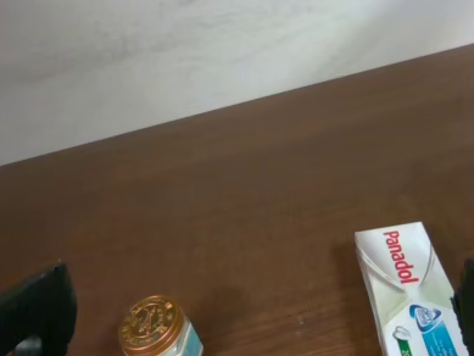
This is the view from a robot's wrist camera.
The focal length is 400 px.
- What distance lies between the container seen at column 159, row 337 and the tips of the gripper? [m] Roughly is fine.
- Distance is 0.17 m.
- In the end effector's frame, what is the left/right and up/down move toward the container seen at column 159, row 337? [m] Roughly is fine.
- The sideways and vertical offset from the gripper's axis to the container seen at column 159, row 337 is 0.06 m to the left and 0.13 m down.
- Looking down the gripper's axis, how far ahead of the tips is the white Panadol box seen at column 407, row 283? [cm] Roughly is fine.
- Approx. 11 cm.
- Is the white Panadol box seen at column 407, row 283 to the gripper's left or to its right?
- I'd say right.
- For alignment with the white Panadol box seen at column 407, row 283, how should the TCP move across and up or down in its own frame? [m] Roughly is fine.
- It's 0.09 m to the right and 0.12 m down in the gripper's frame.
